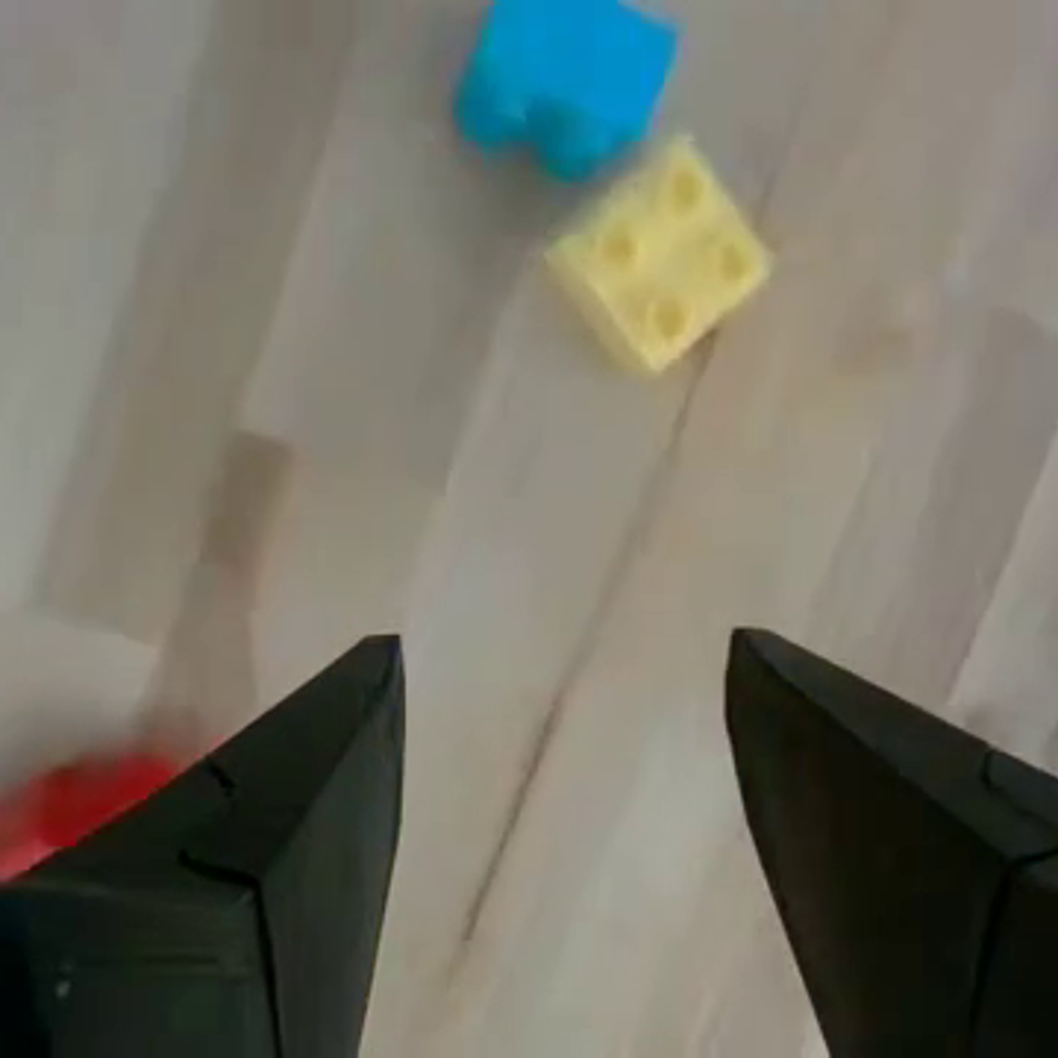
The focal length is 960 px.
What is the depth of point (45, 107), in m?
0.175
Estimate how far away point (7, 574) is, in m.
0.187
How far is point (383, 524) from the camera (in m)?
0.199
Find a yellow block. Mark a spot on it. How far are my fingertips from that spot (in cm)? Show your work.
Where the fingertips would meet: at (589, 688), depth ≈ 10.9 cm
Yellow block: at (659, 263), depth ≈ 18.0 cm
Forward = object depth - fingertip depth = 18.0 - 10.9 = 7.1 cm
Right of the fingertips ≈ 2.0 cm
Down from the fingertips ≈ -6.8 cm
Total distance = √(forward² + right² + down²) = √(7.1² + 2.0² + (-6.8)²) = 10.0 cm
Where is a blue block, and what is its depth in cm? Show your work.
Location: (568, 69)
Opposite edges: (478, 46), (650, 113)
Span in the image = √((650 - 478)² + (113 - 46)²) = 185 px
True span ≈ 3.2 cm
Distance = focal length · true span / span in the image = 960 · 3.2 / 185 = 16.6 cm
